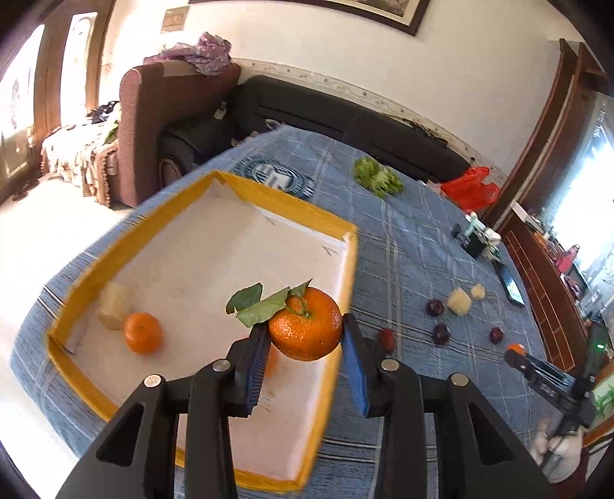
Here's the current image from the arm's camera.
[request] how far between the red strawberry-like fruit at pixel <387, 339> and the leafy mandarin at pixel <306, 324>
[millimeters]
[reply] Around 177mm, point to point.
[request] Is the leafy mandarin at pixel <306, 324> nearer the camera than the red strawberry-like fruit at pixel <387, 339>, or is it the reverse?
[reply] I'd say the leafy mandarin.
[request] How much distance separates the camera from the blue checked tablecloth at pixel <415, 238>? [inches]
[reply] That's 16.6in.
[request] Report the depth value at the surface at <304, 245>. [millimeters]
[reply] It's 316mm away.
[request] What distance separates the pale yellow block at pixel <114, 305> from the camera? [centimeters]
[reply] Estimated at 14.7cm.
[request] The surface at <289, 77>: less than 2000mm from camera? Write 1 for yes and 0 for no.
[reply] 1
